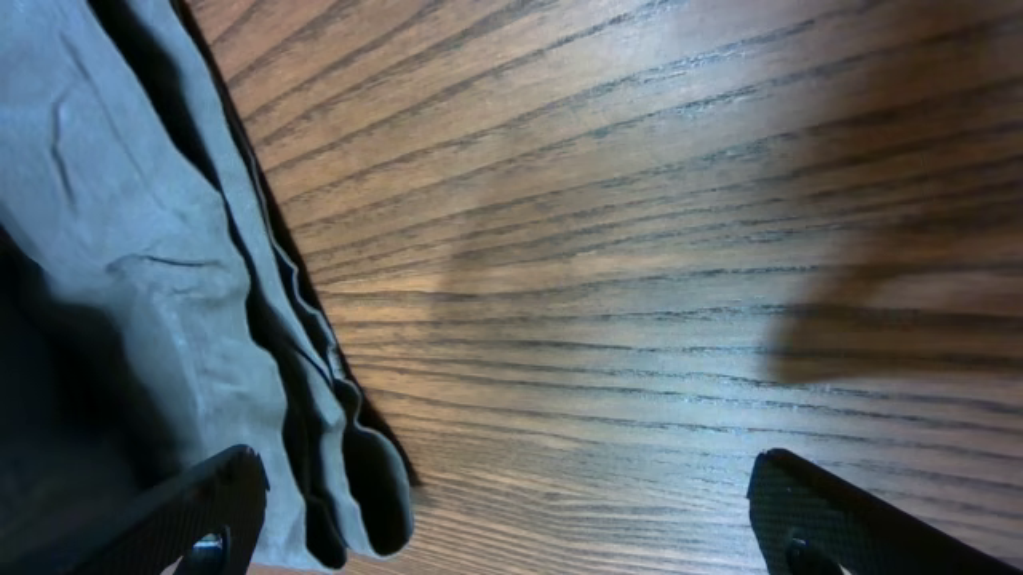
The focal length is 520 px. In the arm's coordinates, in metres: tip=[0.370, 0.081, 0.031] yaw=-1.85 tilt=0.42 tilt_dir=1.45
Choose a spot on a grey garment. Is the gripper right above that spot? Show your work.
Grey garment: pixel (157, 280)
Where the gripper would land: (573, 355)
Error right in the image ≈ -0.153 m
Error up in the image ≈ -0.010 m (as if seen from straight overhead; perspective puts the point's pixel above the landing spot)
Image right, in the arm's axes = (cos(yaw), sin(yaw)) = (cos(-1.85), sin(-1.85)) = (-0.276, -0.961)
Image up, in the arm's axes = (-sin(yaw), cos(yaw)) = (0.961, -0.276)
Move = error right × image right + error up × image up = -0.153 × (-0.276, -0.961) + (-0.010) × (0.961, -0.276) = (0.033, 0.150) m
Target = tip + move = (0.370, 0.081) + (0.033, 0.150) = (0.403, 0.231) m
Distance to move = √(0.033² + 0.150²) = 0.154 m
Lined up (within 0.02 m)? 0.154 ≥ 0.02, so no
